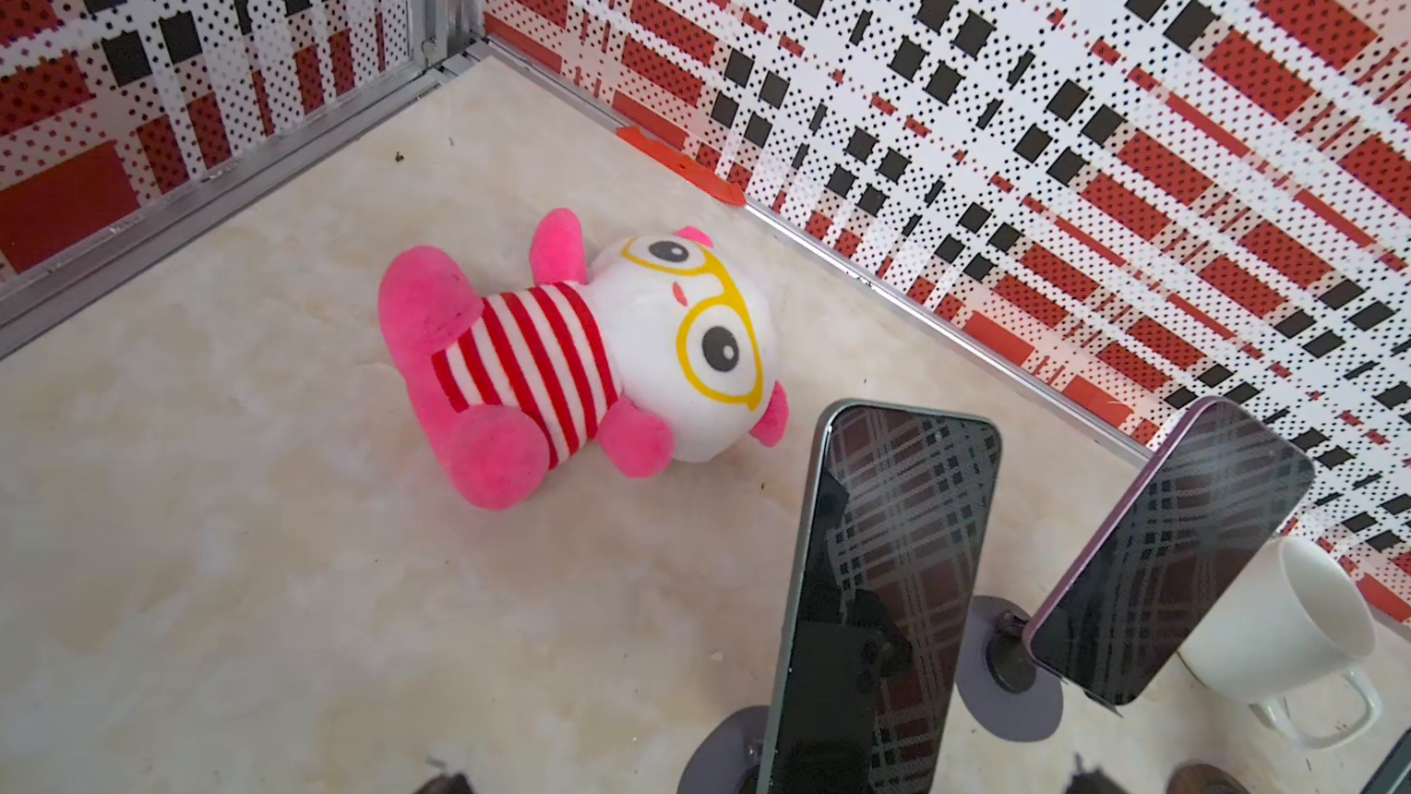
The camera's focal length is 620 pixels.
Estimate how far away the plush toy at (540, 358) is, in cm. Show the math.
Physical size ≈ 17.6 cm
Opposite edges: (409, 392), (765, 302)
Apparent size = √((765 - 409)² + (392 - 302)²) = 367 px
Depth = focal length × physical size / apparent size = 620 × 17.6 / 367 = 29.7 cm
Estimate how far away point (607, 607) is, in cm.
30.6
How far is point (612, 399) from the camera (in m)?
0.301
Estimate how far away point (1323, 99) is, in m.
0.393
